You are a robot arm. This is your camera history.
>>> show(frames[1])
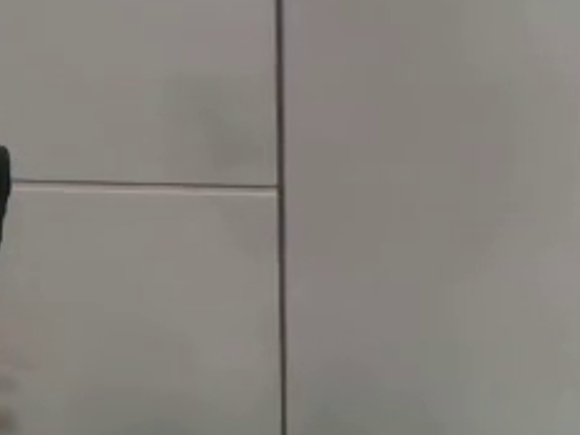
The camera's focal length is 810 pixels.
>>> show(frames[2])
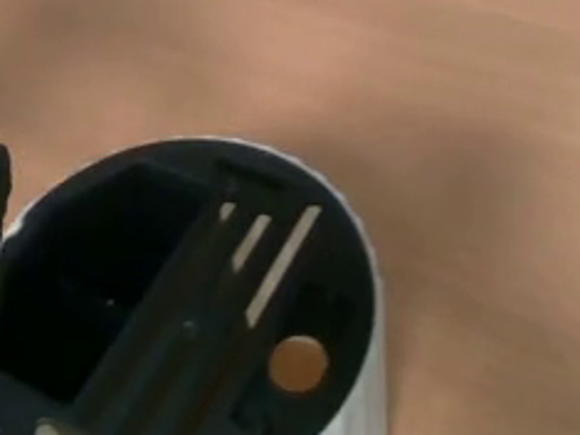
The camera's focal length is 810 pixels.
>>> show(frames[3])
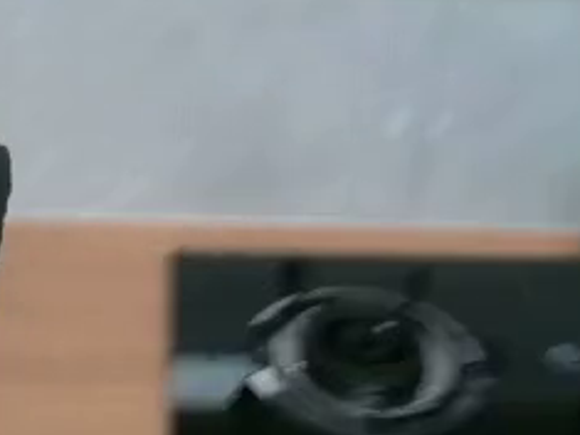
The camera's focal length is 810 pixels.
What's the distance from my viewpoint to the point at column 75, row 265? 30.9 in
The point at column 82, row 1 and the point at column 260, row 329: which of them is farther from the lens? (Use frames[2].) the point at column 82, row 1
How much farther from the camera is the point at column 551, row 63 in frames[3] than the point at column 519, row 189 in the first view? 22.9 in
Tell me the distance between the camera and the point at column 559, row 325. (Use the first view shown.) 13.3 in
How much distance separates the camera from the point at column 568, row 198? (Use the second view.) 20.7 in
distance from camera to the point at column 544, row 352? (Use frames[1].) 13.8 in
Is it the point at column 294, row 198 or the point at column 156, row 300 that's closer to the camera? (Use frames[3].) the point at column 156, row 300
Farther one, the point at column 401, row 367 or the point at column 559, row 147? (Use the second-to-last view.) the point at column 559, row 147
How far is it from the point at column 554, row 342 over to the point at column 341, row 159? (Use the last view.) 11.3 in
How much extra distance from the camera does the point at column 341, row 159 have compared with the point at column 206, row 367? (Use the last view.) 8.7 in
